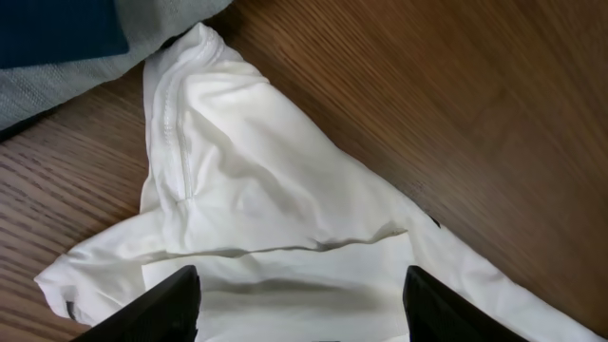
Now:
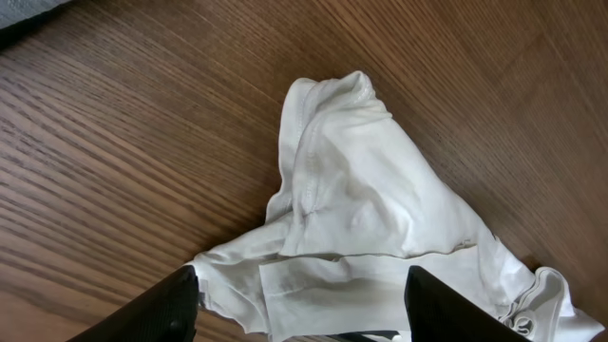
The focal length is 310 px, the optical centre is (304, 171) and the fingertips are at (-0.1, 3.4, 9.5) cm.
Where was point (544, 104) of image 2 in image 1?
[516, 149]
